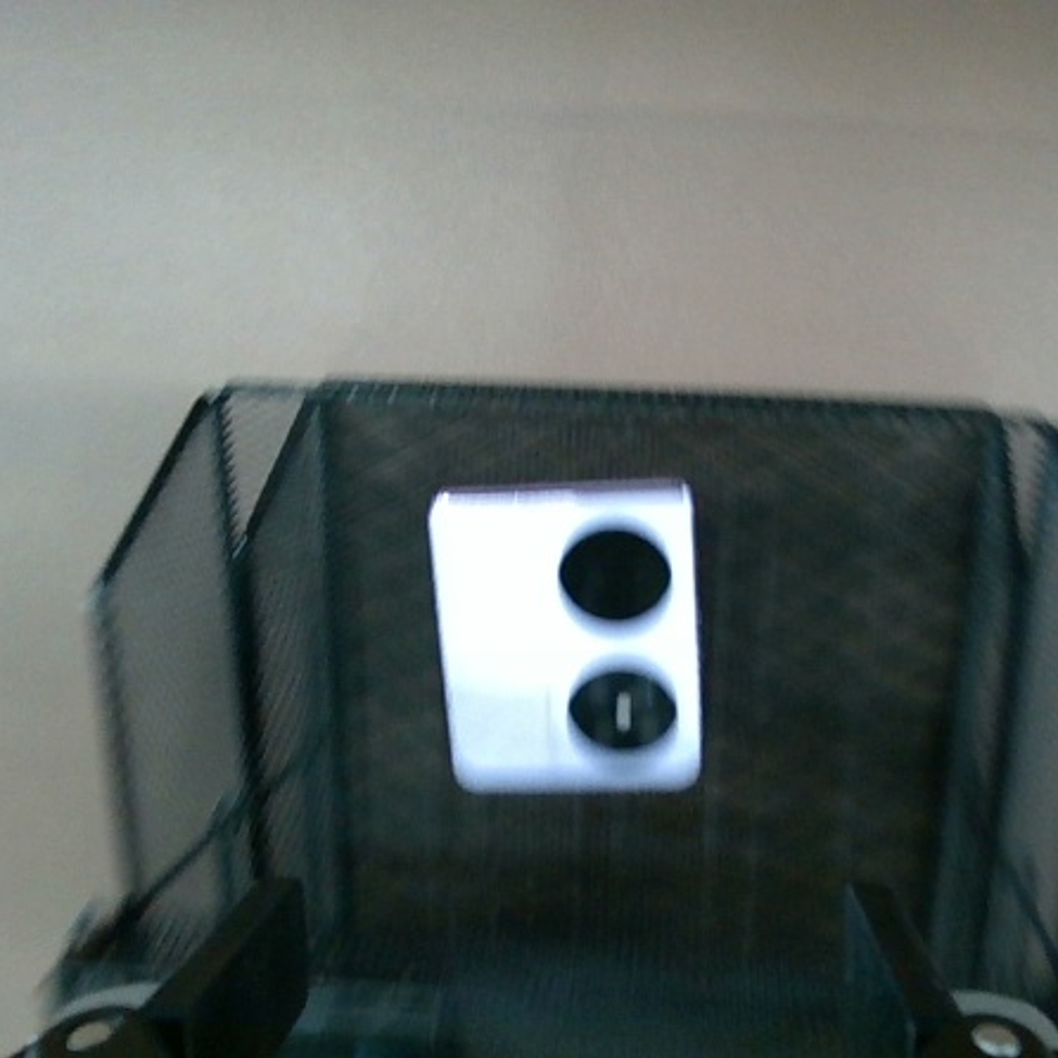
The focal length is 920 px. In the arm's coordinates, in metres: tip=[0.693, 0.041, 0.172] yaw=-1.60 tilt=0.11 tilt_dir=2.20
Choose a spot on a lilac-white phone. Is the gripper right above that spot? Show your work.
Lilac-white phone: pixel (570, 639)
Spot straight below the gripper: (640, 689)
Error right in the image ≈ -0.021 m
Error up in the image ≈ 0.017 m
Image right, in the arm's axes = (cos(yaw), sin(yaw)) = (cos(-1.60), sin(-1.60)) = (-0.029, -1.000)
Image up, in the arm's axes = (-sin(yaw), cos(yaw)) = (1.000, -0.029)
Move = error right * image right + error up * image up = -0.021 * (-0.029, -1.000) + 0.017 * (1.000, -0.029) = (0.018, 0.021) m
Goal = tip + move = (0.693, 0.041) + (0.018, 0.021) = (0.711, 0.062) m
Length of the move = sqrt(0.018^2 + 0.021^2) = 0.028 m
Lined up (within 0.02 m)? 0.028 >= 0.02, so no
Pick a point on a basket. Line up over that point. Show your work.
Basket: pixel (1042, 663)
Spot straight below the gripper: (640, 689)
Error right in the image ≈ 0.117 m
Error up in the image ≈ 0.014 m
Image right, in the arm's axes = (cos(yaw), sin(yaw)) = (cos(-1.60), sin(-1.60)) = (-0.029, -1.000)
Image up, in the arm's axes = (-sin(yaw), cos(yaw)) = (1.000, -0.029)
Move = error right * image right + error up * image up = 0.117 * (-0.029, -1.000) + 0.014 * (1.000, -0.029) = (0.011, -0.117) m
Goal = tip + move = (0.693, 0.041) + (0.011, -0.117) = (0.704, -0.076) m
Length of the move = sqrt(0.011^2 + (-0.117)^2) = 0.118 m
Lined up to begin with (within 0.02 m)? 0.118 >= 0.02, so no
